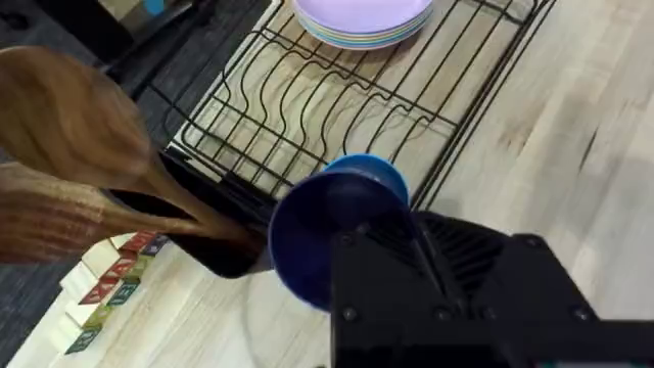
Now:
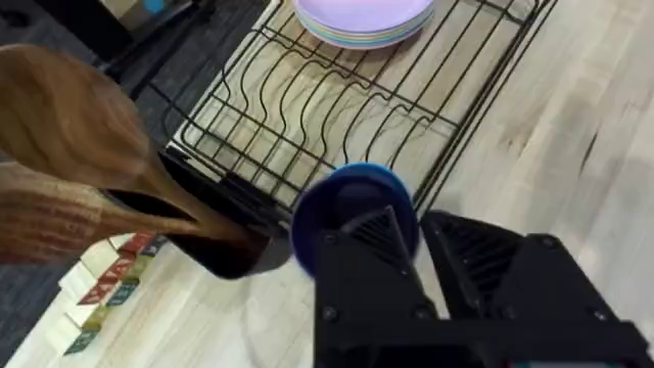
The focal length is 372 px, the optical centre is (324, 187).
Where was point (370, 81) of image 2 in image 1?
[369, 81]
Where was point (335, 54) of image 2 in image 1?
[335, 55]
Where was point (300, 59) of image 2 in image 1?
[300, 60]
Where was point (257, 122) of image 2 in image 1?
[257, 122]
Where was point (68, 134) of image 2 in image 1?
[70, 134]
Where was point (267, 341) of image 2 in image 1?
[267, 341]
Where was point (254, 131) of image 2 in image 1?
[255, 131]
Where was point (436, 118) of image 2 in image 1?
[436, 117]
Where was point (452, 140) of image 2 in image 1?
[451, 140]
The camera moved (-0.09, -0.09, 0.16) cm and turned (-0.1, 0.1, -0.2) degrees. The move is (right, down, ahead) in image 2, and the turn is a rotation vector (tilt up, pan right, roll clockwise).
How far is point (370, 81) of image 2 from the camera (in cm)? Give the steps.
In image 1: (369, 81)
Lens distortion: small
Without the rotation = (369, 81) rotated by (0.1, -0.1, 0.2) degrees = (369, 80)
Disparity in x = 369 − 370 = -1 px, too small to triangulate
Estimated depth ≈ 43.9 cm
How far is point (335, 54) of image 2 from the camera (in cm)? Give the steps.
In image 1: (335, 55)
Lens distortion: small
Without the rotation = (335, 55) rotated by (0.1, -0.1, 0.2) degrees = (335, 54)
Disparity in x = 335 − 335 = 0 px, too small to triangulate
Estimated depth ≈ 45.8 cm
